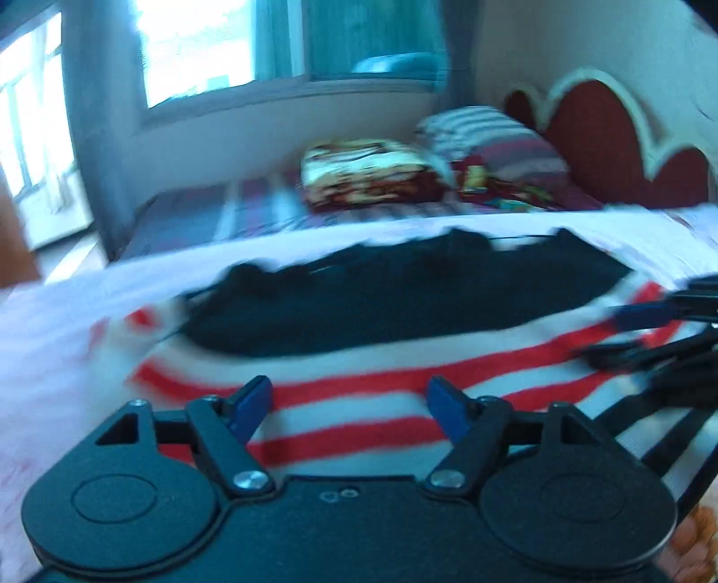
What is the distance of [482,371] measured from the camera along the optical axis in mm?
170

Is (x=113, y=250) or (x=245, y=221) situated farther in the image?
(x=113, y=250)

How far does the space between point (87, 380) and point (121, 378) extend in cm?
3.6

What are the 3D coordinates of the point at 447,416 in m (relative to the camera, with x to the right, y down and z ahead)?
(0.037, 0.042, 0.117)

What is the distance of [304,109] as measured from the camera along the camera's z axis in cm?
139.7

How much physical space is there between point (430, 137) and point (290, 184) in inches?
26.66

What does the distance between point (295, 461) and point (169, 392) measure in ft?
0.275

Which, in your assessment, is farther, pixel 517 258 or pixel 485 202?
pixel 485 202

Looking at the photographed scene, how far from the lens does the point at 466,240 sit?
29.2 centimetres

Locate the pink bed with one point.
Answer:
[54, 341]

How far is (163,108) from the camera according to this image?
1.210 meters

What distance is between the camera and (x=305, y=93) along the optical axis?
1362 mm

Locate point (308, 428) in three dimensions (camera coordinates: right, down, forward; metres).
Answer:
(-0.019, 0.058, 0.151)

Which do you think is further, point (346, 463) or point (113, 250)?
point (113, 250)

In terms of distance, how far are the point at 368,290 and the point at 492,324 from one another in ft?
0.298

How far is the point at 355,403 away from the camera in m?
0.159

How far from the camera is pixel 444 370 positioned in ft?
0.562

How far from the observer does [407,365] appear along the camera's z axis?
175 millimetres
